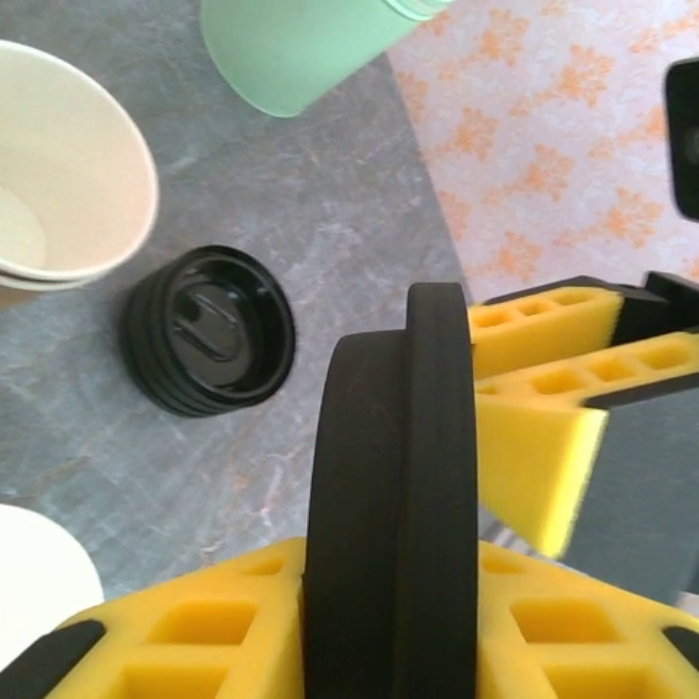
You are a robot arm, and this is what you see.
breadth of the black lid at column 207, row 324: 94 mm
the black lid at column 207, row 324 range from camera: 315 mm
